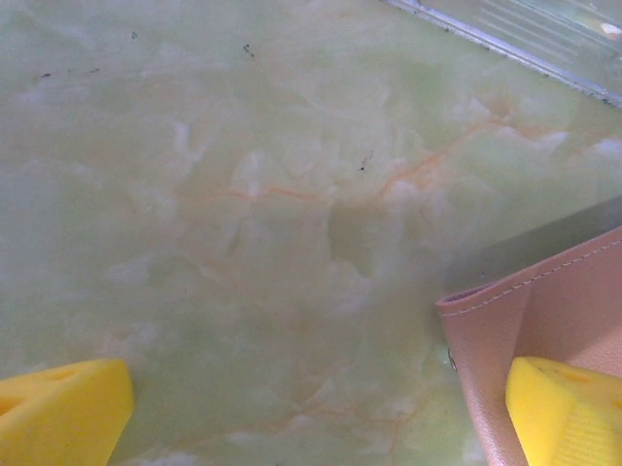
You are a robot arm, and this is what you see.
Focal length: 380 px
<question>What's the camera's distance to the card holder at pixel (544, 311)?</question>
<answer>~94 millimetres</answer>
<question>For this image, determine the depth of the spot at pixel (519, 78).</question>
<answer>~109 millimetres</answer>
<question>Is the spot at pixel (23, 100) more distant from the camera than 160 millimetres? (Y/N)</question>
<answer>N</answer>
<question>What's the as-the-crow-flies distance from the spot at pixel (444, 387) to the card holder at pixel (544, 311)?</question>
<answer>~33 millimetres</answer>
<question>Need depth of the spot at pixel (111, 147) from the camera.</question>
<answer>~95 millimetres</answer>
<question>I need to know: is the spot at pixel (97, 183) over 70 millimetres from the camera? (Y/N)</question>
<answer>Y</answer>
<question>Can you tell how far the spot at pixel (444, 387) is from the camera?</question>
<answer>~102 millimetres</answer>
